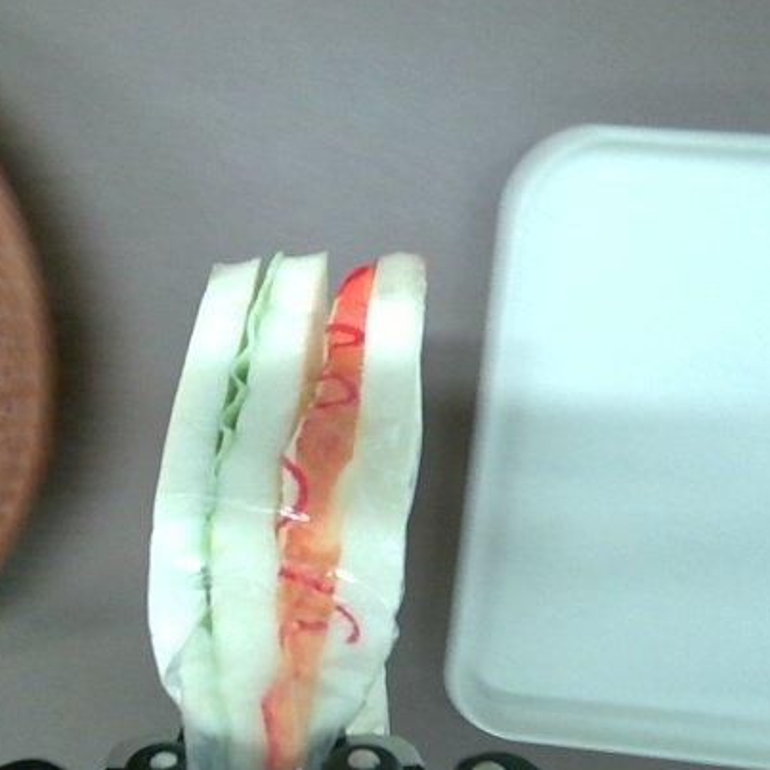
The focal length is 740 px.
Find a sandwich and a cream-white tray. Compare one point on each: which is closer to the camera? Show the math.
Sandwich: at (291, 511), depth ≈ 13.3 cm
Cream-white tray: at (725, 434), depth ≈ 30.9 cm
Depths: 13.3 < 30.9
Answer: sandwich
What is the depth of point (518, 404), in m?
0.314
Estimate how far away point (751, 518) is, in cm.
31.7
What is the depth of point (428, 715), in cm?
36.0
